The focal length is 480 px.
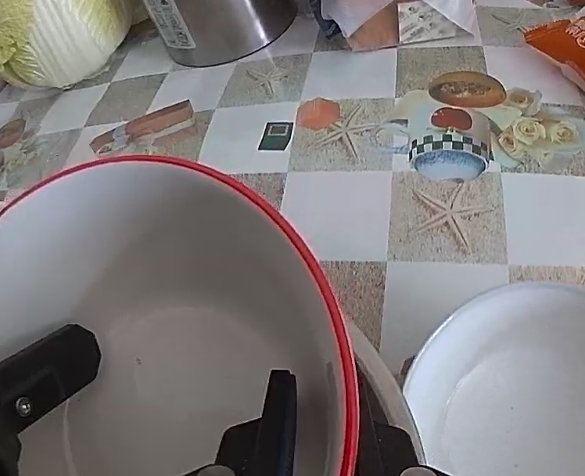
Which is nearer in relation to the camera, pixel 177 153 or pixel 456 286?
pixel 456 286

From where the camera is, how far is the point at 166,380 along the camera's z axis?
142 mm

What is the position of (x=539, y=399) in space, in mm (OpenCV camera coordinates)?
(108, 70, 183)

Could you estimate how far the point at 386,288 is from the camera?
24.8 cm

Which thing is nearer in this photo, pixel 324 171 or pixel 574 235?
pixel 574 235

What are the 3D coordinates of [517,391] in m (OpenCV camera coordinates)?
(0.098, 0.067, 0.186)

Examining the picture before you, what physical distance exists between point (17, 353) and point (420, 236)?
0.683ft

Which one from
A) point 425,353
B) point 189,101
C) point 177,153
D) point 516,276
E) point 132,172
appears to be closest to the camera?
point 132,172

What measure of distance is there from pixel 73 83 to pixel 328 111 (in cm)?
26.9

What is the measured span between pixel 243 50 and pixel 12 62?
21.9 cm

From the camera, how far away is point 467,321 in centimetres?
17.7

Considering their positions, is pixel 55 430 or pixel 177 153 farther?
pixel 177 153

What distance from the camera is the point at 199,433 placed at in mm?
135

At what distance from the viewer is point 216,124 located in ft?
1.13

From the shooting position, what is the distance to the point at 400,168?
285mm

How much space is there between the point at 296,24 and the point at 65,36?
20.6cm

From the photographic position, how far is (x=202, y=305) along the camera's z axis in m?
0.14

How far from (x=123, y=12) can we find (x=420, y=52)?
283 mm

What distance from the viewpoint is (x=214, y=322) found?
5.62 inches

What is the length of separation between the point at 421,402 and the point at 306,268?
0.10 meters

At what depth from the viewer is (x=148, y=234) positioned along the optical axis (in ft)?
0.43

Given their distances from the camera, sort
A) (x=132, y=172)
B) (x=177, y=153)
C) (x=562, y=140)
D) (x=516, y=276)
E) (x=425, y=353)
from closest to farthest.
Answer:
(x=132, y=172), (x=425, y=353), (x=516, y=276), (x=562, y=140), (x=177, y=153)

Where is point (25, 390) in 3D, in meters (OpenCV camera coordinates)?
(-0.070, 0.039, 0.107)
